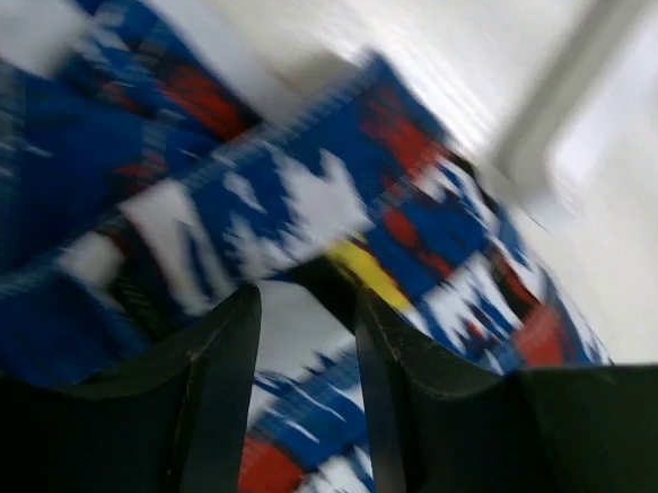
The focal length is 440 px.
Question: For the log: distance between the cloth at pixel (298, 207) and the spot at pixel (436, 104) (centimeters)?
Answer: The straight-line distance between the cloth at pixel (298, 207) and the spot at pixel (436, 104) is 7.5 cm.

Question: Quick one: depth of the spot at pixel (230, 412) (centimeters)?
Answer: The distance from the camera to the spot at pixel (230, 412) comes out to 10.1 cm.

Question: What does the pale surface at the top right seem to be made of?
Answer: It looks like a smooth, hard material, perhaps painted wood or plastic, though the blur makes it hard to tell.

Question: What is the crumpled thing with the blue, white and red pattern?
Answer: It is a piece of patterned cloth, possibly a garment.

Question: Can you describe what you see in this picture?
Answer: Your two dark gripper fingers are at the bottom of a blurry view, over a rumpled blue, white and red fabric with a bit of yellow and black, lying on a pale surface.

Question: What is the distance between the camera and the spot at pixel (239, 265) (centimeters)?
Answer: Looking through the camera, the spot at pixel (239, 265) is about 13.7 cm away.

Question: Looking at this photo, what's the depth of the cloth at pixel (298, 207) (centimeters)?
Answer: The cloth at pixel (298, 207) has a depth from the camera of 13.8 cm.

